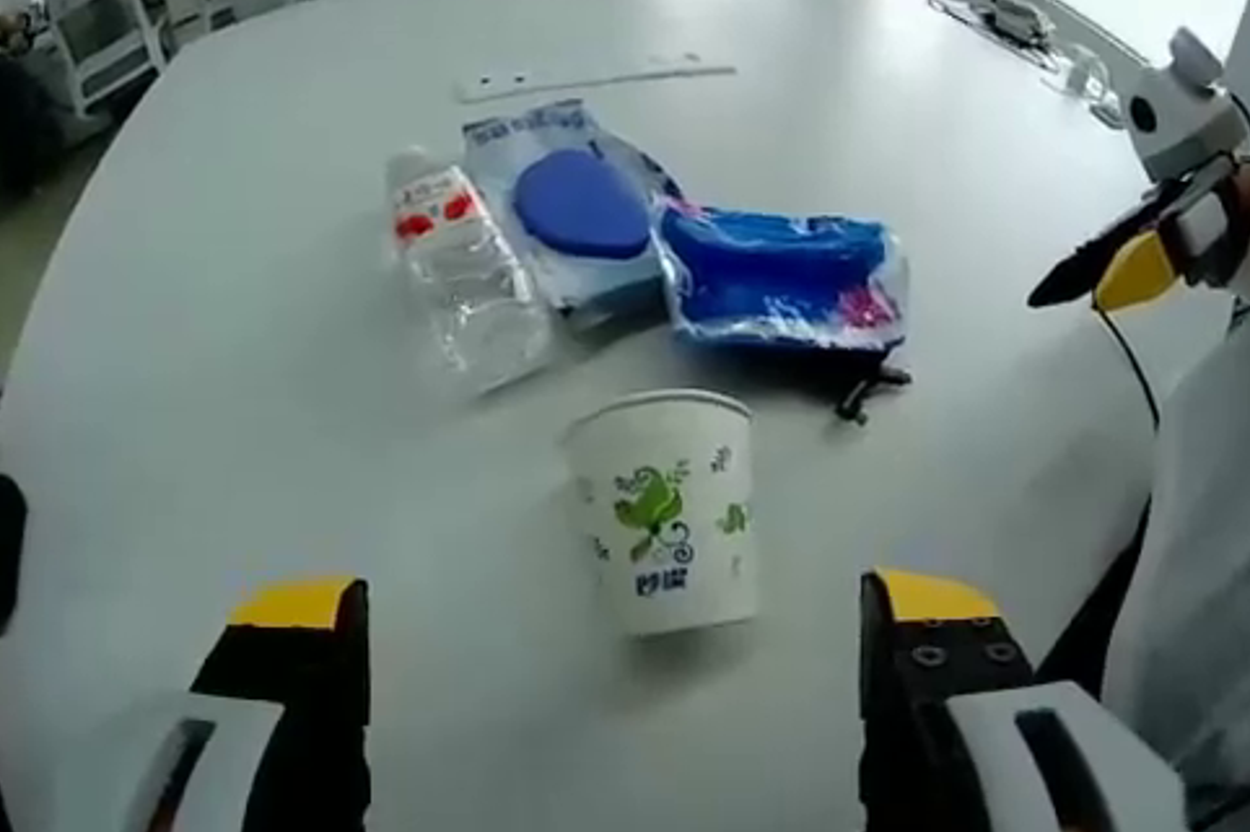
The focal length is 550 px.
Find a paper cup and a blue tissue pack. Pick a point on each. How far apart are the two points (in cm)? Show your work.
Paper cup: at (660, 462), depth ≈ 17.9 cm
Blue tissue pack: at (758, 281), depth ≈ 26.6 cm
Gap in the image plane ≈ 9.0 cm
Depth gap = 26.6 - 17.9 = 8.7 cm
Distance = √(gap in the image plane² + depth gap²) = √(9.0² + 8.7²) = 12.5 cm
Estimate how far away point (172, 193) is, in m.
0.360
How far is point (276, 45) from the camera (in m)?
0.576
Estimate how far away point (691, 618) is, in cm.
15.6
